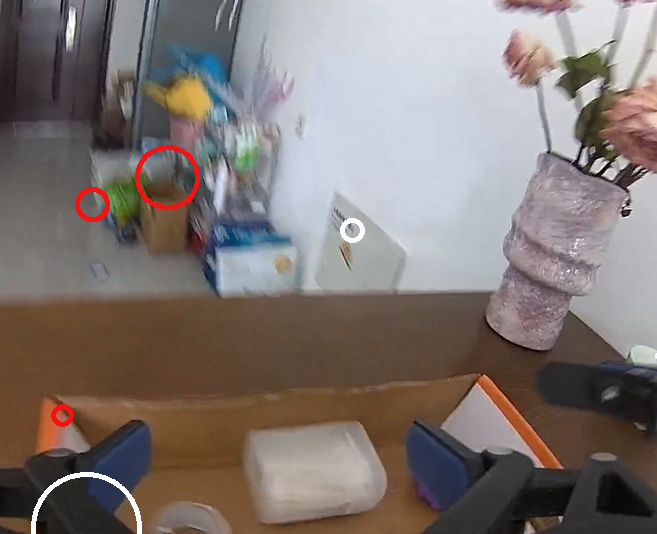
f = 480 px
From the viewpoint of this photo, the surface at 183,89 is 2.32 m away.
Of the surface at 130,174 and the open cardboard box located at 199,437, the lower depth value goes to the open cardboard box located at 199,437.
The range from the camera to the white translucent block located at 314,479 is 0.29 m.
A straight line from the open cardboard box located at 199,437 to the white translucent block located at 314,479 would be 0.08 m long.
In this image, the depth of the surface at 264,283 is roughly 1.71 m.
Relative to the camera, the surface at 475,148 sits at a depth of 1.01 m.
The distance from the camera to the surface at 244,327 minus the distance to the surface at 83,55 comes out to -3.14 m.
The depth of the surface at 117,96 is 3.53 m.
